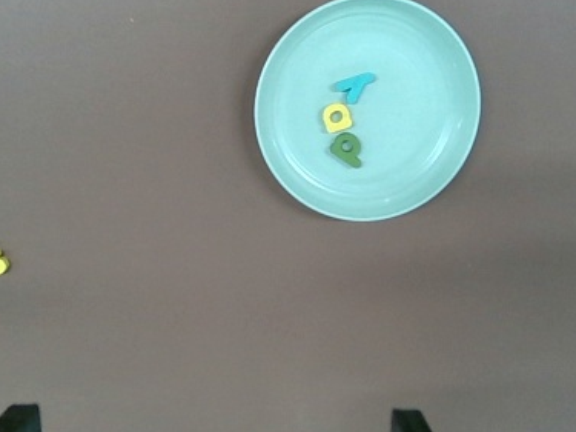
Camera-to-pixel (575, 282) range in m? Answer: 0.604 m or so.
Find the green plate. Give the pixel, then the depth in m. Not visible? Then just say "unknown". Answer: (426, 163), 0.555 m
